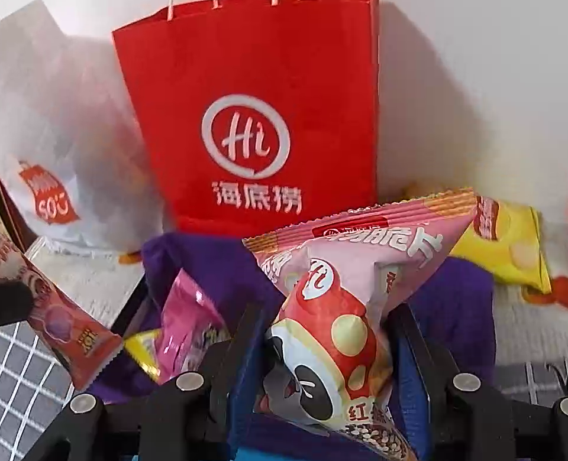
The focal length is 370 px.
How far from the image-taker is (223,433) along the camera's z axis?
0.227 feet

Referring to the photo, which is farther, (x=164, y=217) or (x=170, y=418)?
(x=164, y=217)

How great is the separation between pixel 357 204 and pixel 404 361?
24.9 cm

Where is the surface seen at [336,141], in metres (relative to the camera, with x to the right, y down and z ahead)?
(0.042, -0.073, 0.292)

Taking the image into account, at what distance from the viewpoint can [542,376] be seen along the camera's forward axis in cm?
24.4

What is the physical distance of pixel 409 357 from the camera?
8.6cm

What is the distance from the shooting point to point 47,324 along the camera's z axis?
146 mm

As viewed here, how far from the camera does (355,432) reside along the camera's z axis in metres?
0.09

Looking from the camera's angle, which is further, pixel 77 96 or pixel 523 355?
pixel 77 96

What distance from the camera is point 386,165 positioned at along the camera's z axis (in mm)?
418

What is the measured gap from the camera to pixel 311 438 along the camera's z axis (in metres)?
0.25

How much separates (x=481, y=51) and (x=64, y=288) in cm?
56.0

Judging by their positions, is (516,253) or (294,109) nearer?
(294,109)

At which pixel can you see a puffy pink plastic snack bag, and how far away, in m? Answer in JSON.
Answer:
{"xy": [356, 284], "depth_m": 0.091}

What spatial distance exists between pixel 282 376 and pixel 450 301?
0.26 m

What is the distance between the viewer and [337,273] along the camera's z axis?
95 mm

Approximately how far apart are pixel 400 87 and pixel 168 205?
306 mm

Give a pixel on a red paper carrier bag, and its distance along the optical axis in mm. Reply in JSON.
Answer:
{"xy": [257, 108], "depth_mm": 293}

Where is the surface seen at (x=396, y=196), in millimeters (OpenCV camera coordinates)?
(140, -43, 442)
